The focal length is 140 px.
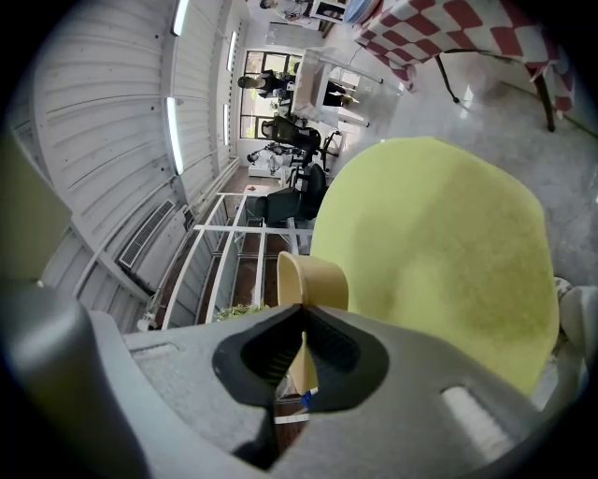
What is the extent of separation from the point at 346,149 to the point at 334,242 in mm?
1939

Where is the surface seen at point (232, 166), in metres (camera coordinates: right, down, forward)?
(-2.455, -2.471, 4.458)

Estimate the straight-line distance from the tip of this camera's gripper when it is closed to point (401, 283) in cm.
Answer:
15.1

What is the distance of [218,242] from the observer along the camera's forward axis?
244.6 cm

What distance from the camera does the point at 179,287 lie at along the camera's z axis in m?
1.187

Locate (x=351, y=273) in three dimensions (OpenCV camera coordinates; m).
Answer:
(0.105, 0.079, 0.285)

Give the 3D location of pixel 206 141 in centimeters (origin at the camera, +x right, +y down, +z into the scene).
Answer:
(-275.9, -271.9, 321.6)

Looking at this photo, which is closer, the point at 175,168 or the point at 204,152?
the point at 175,168

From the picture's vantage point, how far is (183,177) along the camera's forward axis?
228.3 centimetres

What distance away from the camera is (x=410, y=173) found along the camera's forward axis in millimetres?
146

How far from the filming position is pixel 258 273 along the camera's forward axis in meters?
1.493

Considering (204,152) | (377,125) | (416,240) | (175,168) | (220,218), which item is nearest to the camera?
(416,240)

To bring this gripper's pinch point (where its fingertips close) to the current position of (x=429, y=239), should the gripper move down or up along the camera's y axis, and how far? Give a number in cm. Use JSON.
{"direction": "up", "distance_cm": 4.9}

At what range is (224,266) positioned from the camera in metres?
1.502

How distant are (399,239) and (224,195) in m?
2.953

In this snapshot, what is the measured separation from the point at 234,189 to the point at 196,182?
1163 mm

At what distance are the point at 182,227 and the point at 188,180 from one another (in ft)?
4.488

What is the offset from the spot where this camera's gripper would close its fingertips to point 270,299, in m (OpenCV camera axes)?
(-0.454, 0.886, 1.868)

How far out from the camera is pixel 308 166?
2.096 meters

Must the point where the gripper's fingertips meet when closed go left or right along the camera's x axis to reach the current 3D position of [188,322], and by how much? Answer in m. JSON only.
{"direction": "left", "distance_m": 1.362}

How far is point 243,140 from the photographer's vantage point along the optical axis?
4.487 metres

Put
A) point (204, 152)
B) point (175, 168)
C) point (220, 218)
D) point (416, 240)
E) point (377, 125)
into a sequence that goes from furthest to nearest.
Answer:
point (204, 152), point (220, 218), point (175, 168), point (377, 125), point (416, 240)

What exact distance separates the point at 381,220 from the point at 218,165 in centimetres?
522.6

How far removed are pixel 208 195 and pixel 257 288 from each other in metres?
3.081

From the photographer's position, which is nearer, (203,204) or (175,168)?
(175,168)

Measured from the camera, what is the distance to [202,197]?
2.845 m

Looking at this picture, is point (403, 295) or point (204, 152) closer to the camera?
point (403, 295)
